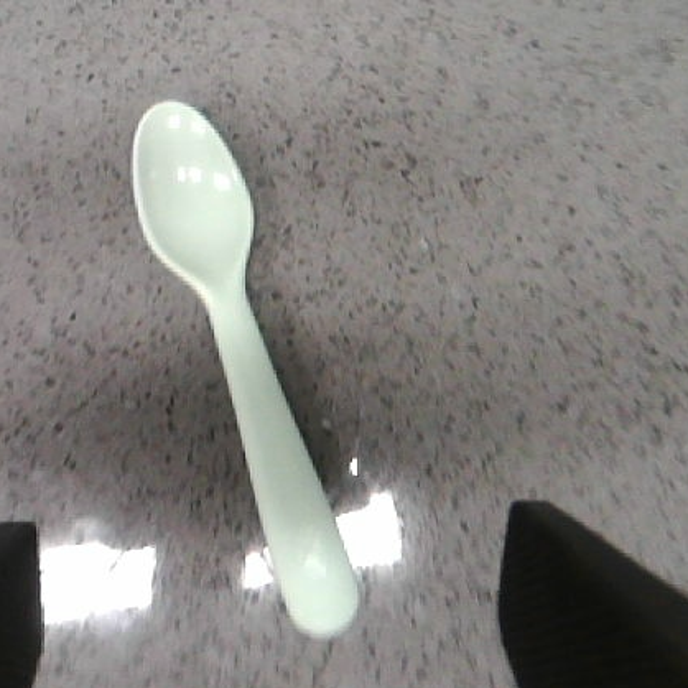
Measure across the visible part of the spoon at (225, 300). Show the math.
Actual size ≈ 15.9 cm
Edge pixels: (160, 105), (336, 634)
Size in pixels = √((336 - 160)² + (634 - 105)²) = 558 px
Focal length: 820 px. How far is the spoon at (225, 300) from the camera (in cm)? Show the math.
Distance from the camera = focal length × actual size / size in pixels = 820 × 15.9 / 558 = 23.4 cm
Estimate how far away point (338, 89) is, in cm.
25.0
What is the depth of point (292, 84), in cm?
24.9
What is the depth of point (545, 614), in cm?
10.4
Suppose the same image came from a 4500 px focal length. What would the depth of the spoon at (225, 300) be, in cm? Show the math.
Distance from the camera = focal length × actual size / size in pixels = 4500 × 15.9 / 558 = 128.2 cm
